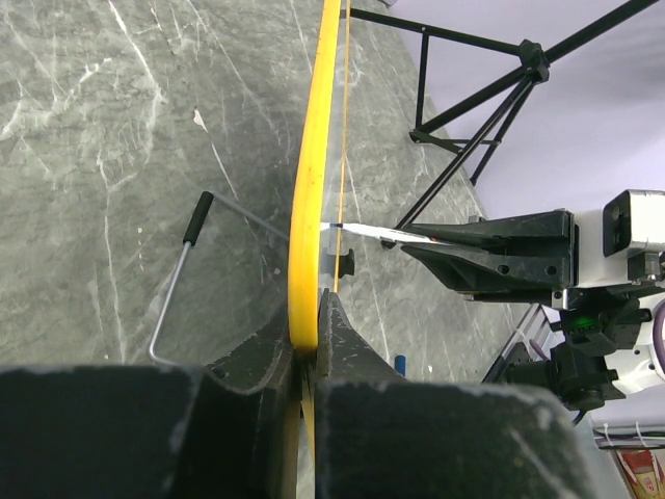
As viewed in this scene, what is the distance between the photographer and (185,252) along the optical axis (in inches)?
12.77

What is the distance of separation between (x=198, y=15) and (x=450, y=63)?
58.7 cm

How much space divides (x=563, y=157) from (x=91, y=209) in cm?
78.9

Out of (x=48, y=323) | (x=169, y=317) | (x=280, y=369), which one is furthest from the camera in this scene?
(x=169, y=317)

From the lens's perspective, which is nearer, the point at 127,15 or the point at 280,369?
the point at 280,369

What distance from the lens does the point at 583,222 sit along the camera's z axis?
12.33 inches

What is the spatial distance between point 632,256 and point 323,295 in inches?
9.99

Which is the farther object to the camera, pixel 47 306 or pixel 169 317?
pixel 169 317

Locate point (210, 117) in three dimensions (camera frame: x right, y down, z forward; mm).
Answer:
(-117, -131, 394)

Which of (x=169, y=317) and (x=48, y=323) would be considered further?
(x=169, y=317)

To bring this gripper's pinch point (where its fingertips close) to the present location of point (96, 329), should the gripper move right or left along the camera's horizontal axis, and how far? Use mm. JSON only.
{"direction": "left", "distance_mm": 146}

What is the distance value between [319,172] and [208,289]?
253mm

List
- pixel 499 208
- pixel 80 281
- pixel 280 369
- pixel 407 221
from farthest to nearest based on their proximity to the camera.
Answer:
pixel 499 208 > pixel 407 221 > pixel 80 281 > pixel 280 369

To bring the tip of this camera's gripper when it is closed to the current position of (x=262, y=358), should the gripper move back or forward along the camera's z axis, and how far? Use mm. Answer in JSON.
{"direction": "back", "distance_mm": 63}

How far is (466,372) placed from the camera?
56.1 cm

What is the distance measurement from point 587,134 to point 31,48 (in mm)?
816

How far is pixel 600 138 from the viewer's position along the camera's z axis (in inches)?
28.49

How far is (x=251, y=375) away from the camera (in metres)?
0.075

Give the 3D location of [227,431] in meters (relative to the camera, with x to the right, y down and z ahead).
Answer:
(-0.010, 0.017, 0.039)

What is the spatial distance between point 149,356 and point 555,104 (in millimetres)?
796

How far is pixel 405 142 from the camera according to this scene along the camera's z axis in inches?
27.00

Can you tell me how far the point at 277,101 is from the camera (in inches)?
18.84

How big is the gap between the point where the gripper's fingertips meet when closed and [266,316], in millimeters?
222

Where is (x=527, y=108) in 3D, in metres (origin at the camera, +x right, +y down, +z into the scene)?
(0.378, -0.276, 0.776)

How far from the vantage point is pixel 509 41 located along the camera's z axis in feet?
2.533

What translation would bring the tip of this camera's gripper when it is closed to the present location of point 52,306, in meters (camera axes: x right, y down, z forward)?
(-0.166, 0.016, 0.099)

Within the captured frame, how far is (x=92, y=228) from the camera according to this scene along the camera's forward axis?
0.923ft
